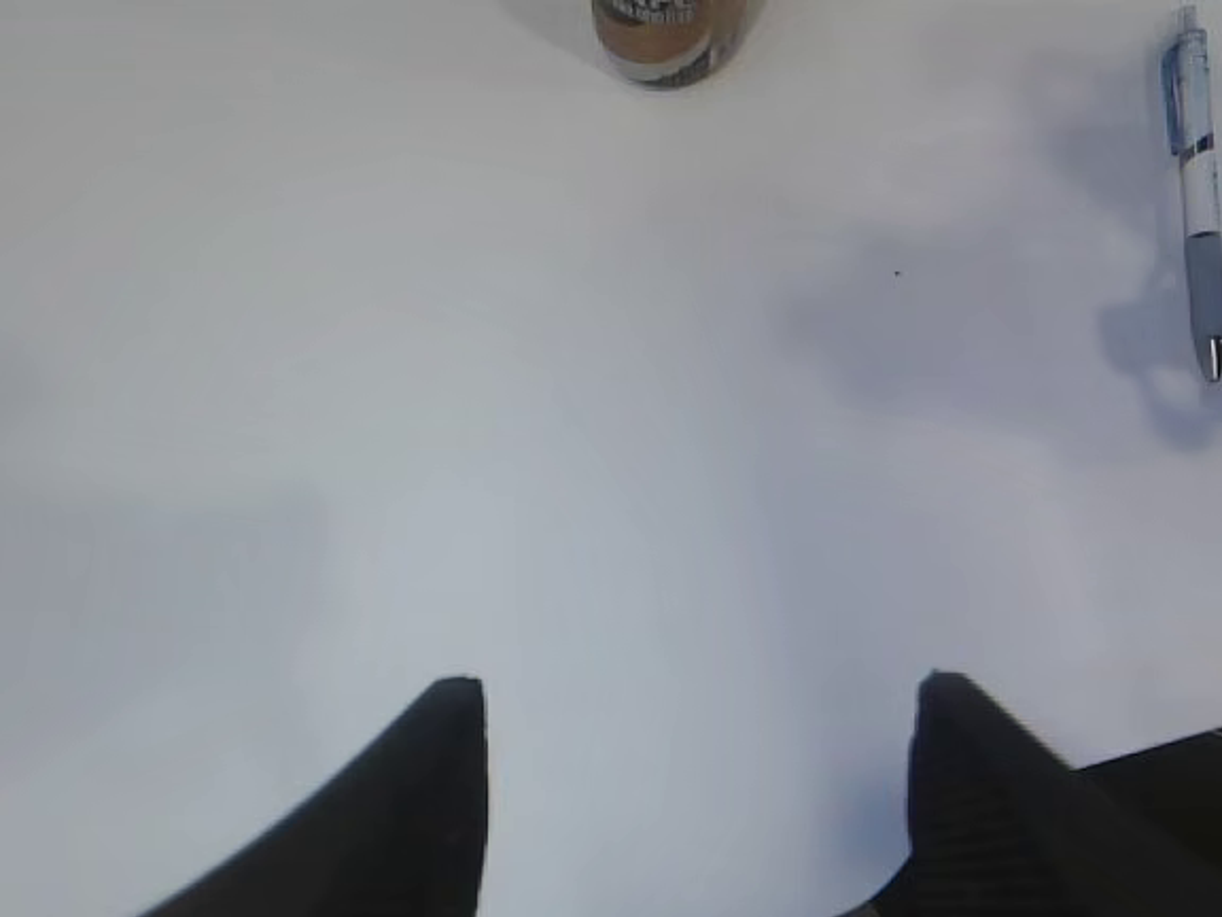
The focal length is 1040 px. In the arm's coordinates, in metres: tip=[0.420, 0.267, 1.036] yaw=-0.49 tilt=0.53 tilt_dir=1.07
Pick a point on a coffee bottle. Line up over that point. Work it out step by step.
Coffee bottle: pixel (667, 43)
Where the gripper would land: (683, 677)
Offset right in the picture ~ -0.007 m
Offset up in the picture ~ 0.224 m
Picture right, in the arm's axes = (cos(yaw), sin(yaw)) = (cos(-0.49), sin(-0.49)) = (0.882, -0.471)
Picture up, in the arm's axes = (-sin(yaw), cos(yaw)) = (0.471, 0.882)
Move = offset right * picture right + offset up * picture up = -0.007 * (0.882, -0.471) + 0.224 * (0.471, 0.882) = (0.099, 0.201) m
Goal = tip + move = (0.420, 0.267) + (0.099, 0.201) = (0.519, 0.468) m
Distance to move = sqrt(0.099**2 + 0.201**2) = 0.224 m
Lined up already (within 0.02 m)? 0.224 >= 0.02, so no
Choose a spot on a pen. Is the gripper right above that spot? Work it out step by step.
Pen: pixel (1184, 62)
Where the gripper would land: (683, 677)
Offset right in the picture ~ 0.190 m
Offset up in the picture ~ 0.234 m
Picture right, in the arm's axes = (cos(yaw), sin(yaw)) = (cos(-0.49), sin(-0.49)) = (0.882, -0.471)
Picture up, in the arm's axes = (-sin(yaw), cos(yaw)) = (0.471, 0.882)
Move = offset right * picture right + offset up * picture up = 0.190 * (0.882, -0.471) + 0.234 * (0.471, 0.882) = (0.278, 0.117) m
Goal = tip + move = (0.420, 0.267) + (0.278, 0.117) = (0.698, 0.384) m
Distance to move = sqrt(0.278**2 + 0.117**2) = 0.302 m
Lined up (within 0.02 m)? 0.302 >= 0.02, so no
